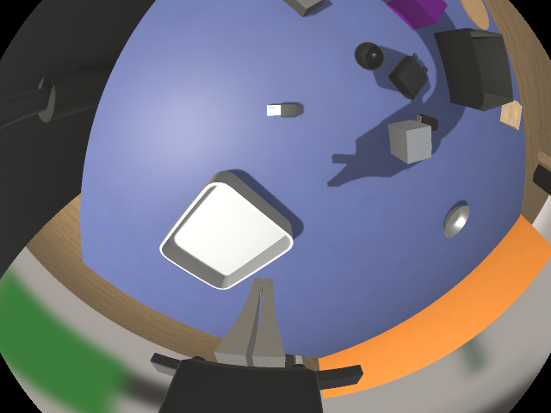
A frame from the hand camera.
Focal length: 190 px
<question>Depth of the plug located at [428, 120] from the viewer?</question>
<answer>7.4 inches</answer>
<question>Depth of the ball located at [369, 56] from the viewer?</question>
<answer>5.4 inches</answer>
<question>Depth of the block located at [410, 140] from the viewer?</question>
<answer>6.9 inches</answer>
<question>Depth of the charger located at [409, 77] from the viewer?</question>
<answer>5.8 inches</answer>
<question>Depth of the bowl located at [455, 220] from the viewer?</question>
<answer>11.3 inches</answer>
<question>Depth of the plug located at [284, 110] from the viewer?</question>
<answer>7.4 inches</answer>
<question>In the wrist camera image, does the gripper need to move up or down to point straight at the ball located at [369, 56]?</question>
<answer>up</answer>
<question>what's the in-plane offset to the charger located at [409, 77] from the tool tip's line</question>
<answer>right: 6.3 inches, up: 7.6 inches</answer>
